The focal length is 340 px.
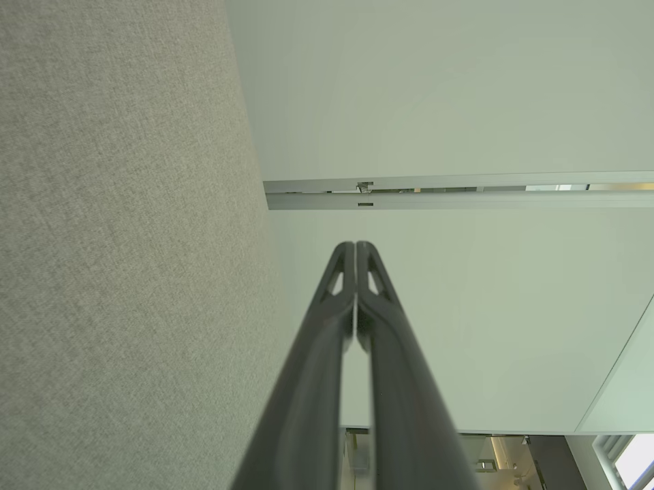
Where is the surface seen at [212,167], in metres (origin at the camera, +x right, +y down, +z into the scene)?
(-0.101, -0.070, 0.301)

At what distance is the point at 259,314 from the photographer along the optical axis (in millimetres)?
407

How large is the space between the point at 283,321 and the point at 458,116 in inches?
19.84

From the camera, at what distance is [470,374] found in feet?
3.415

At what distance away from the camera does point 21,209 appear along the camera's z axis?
0.476 ft

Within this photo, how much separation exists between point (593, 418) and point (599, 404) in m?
0.092

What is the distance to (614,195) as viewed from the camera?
0.673 m

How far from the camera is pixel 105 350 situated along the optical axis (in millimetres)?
189

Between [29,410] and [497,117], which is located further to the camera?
[497,117]

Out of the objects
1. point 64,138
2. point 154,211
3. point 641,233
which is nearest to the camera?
point 64,138

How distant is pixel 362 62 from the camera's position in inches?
23.47

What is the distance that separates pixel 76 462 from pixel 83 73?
0.659ft

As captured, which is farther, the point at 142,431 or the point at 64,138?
the point at 142,431

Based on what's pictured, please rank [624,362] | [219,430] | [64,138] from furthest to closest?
1. [624,362]
2. [219,430]
3. [64,138]

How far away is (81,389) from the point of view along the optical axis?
0.174 metres

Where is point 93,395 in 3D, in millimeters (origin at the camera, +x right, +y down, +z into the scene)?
(-124, 81, 182)

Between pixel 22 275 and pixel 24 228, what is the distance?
0.067 feet

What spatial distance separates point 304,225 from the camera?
2.626ft

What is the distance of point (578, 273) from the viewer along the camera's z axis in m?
0.797

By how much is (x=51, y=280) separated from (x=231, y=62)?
0.286 meters

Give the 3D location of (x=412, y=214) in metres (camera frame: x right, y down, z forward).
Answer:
(0.201, -0.071, 0.758)

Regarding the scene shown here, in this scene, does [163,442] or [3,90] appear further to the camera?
[163,442]

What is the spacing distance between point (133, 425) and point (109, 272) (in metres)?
0.096
